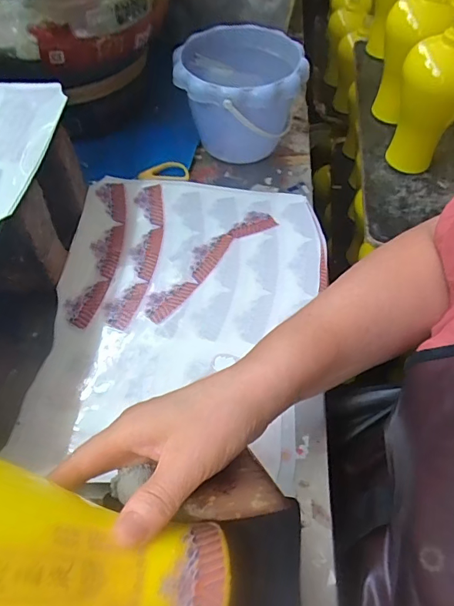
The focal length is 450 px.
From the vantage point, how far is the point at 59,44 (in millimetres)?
480

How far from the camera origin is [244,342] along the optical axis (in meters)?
0.44

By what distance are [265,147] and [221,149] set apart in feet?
0.20

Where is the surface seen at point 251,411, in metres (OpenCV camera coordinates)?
(0.014, 0.063, 0.256)

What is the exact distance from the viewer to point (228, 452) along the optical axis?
24.5cm

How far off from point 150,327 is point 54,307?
104mm

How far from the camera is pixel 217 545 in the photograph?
24.3 cm

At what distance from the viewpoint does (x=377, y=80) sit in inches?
35.09

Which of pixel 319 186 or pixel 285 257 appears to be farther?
pixel 319 186

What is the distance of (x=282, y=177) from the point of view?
1.959ft

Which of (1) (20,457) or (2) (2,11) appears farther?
(2) (2,11)

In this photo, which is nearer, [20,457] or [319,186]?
[20,457]

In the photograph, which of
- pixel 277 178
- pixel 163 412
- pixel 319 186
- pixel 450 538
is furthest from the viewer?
pixel 319 186

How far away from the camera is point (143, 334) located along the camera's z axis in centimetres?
44.4

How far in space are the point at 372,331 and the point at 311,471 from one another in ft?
0.45

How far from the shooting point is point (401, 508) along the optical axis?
9.81 inches

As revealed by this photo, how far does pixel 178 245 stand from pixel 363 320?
0.895 feet

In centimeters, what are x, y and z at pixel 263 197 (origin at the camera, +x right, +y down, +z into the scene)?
(4.6, -13.0, 56.6)

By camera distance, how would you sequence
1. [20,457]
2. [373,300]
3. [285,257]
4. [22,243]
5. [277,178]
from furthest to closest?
[277,178] > [285,257] > [22,243] > [20,457] > [373,300]

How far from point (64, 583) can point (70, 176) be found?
0.39 metres

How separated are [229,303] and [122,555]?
28.5 cm

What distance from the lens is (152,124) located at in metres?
0.66

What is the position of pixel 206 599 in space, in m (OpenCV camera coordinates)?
(-0.011, 0.154, 0.223)
